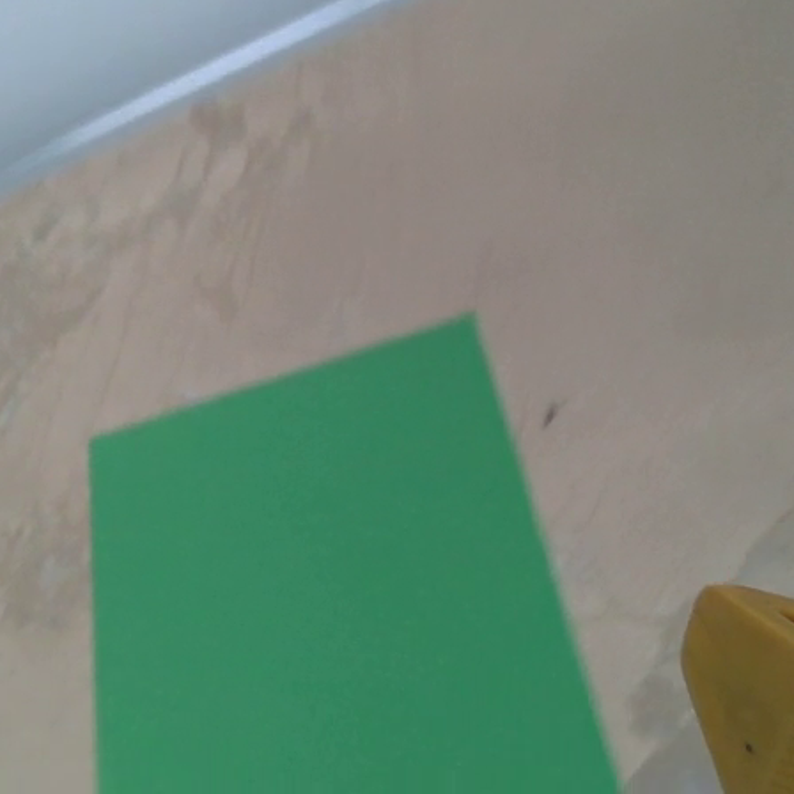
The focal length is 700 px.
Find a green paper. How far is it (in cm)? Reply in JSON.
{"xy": [326, 612], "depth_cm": 27.2}
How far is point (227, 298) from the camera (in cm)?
34.8
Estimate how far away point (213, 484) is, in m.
0.31
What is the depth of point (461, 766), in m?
0.24
